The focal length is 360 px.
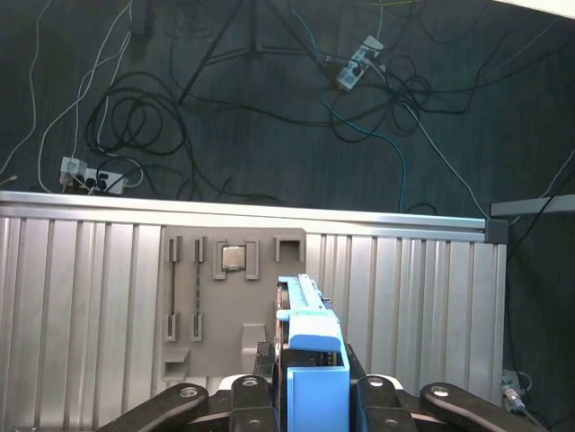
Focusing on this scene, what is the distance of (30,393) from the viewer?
0.50m

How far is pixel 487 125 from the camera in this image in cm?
146.3

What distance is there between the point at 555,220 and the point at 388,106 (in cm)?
85.9

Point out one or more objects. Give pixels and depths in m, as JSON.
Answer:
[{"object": "floor", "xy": [269, 162], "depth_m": 1.388}]

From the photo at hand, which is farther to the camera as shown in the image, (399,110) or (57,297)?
(399,110)

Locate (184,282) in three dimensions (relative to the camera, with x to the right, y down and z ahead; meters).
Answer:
(-0.149, 0.089, 0.514)

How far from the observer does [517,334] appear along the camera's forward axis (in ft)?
4.76

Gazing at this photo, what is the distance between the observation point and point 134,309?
51.9cm

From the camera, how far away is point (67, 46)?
4.426 ft

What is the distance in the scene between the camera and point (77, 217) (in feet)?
1.69

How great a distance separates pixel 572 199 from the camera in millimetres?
1068

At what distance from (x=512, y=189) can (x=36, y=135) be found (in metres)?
1.90

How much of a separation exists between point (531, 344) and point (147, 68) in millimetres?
1902

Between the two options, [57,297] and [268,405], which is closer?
[268,405]

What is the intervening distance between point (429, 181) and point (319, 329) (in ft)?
4.75

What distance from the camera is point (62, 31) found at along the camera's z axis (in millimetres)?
1350

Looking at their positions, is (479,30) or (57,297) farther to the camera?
(479,30)

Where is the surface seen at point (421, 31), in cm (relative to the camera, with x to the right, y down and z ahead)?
(55.3, -77.5, 144.9)
